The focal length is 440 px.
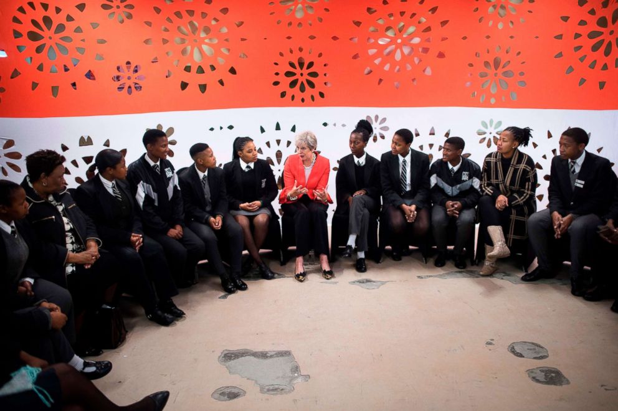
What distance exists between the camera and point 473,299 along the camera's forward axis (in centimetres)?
339

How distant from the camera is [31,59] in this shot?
4.12 metres

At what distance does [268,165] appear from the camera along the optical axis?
4.23m

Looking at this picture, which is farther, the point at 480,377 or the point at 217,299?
the point at 217,299

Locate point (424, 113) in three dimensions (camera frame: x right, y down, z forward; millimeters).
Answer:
(1323, -1052, 5023)

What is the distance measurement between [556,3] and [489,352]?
13.6ft

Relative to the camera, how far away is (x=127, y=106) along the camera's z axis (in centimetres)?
446

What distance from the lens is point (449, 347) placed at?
2713mm

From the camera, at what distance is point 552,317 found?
3086 mm

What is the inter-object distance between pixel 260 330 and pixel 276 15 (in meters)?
3.39

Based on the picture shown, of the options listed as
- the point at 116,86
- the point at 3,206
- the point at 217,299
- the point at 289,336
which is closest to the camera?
the point at 3,206

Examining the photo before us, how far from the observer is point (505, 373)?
2420 mm

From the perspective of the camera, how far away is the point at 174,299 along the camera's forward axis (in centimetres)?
354

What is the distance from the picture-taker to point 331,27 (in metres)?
4.82

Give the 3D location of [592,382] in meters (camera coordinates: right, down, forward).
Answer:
(1.50, 0.94, 2.33)

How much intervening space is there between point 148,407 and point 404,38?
173 inches

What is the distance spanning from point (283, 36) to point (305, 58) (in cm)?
33

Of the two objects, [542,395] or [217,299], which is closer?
[542,395]

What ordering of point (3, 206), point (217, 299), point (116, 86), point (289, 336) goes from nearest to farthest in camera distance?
1. point (3, 206)
2. point (289, 336)
3. point (217, 299)
4. point (116, 86)

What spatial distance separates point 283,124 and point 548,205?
2770mm

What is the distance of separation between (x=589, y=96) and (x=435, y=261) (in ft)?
9.12

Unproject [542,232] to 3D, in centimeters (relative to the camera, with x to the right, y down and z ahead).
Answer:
(198, 23, 373)

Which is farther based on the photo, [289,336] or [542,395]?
[289,336]
